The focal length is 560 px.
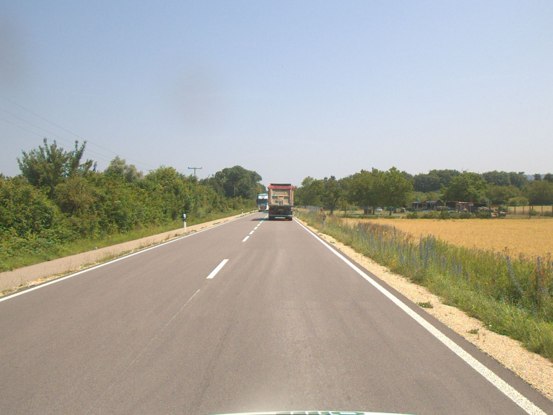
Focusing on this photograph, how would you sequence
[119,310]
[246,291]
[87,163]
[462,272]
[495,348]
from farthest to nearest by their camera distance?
[87,163] → [462,272] → [246,291] → [119,310] → [495,348]

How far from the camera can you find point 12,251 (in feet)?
64.4

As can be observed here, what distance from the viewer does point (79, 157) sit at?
40.0 meters

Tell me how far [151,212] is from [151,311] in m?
33.0

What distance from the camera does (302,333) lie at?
6.76 metres

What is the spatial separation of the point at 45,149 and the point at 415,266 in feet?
111

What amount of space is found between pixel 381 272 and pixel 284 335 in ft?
24.4

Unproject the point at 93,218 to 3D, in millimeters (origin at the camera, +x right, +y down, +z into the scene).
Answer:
(-8322, 489, 25621)

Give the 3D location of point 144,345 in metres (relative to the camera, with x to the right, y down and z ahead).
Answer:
(-1.46, 1.46, 6.23)

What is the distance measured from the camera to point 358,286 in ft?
35.2

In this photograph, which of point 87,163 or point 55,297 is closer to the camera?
point 55,297

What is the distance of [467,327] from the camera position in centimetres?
743

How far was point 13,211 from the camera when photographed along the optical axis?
2226 cm

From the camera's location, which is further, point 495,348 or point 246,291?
point 246,291

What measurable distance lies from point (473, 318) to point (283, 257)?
343 inches

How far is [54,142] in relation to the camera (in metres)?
39.4

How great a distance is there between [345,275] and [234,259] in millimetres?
4234

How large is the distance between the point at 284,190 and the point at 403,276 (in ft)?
140

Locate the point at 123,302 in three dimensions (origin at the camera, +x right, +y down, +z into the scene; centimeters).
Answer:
(-247, 147, 909)

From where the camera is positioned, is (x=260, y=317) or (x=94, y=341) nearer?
(x=94, y=341)

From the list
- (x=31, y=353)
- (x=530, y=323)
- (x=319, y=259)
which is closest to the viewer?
(x=31, y=353)

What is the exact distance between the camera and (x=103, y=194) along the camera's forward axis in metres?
28.0

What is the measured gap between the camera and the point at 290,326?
23.5ft
